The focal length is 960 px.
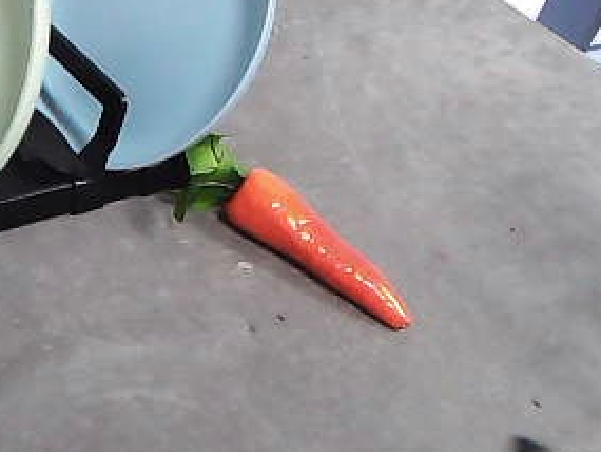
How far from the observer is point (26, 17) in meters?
0.465

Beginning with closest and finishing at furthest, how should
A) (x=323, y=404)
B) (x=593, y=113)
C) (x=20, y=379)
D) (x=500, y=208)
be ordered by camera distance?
(x=20, y=379)
(x=323, y=404)
(x=500, y=208)
(x=593, y=113)

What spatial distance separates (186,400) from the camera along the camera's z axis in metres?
0.494

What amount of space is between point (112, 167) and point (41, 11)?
143mm

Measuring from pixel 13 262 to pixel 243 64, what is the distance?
17.5 centimetres

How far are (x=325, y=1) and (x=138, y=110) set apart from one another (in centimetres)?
40.9

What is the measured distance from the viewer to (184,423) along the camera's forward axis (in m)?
0.482

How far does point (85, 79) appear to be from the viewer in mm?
577

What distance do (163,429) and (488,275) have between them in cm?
29.8

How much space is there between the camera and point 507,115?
0.893m

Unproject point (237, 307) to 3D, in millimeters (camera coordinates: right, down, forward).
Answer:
(-38, 48, 566)

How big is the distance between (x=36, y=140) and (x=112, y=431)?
0.715 feet

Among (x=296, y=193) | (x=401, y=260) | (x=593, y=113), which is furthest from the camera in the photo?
(x=593, y=113)

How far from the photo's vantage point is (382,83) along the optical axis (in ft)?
2.822

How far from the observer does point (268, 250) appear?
2.035 ft

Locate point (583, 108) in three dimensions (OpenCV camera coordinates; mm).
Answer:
(269, -111, 957)

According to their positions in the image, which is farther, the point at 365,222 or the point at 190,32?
the point at 365,222

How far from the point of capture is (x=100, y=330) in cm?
51.2

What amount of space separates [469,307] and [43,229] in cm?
28.4

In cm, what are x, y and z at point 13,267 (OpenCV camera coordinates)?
(-16.1, 2.3, 52.8)

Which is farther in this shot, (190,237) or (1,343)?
(190,237)

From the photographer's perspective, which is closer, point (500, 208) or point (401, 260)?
point (401, 260)

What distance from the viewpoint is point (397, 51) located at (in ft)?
3.008
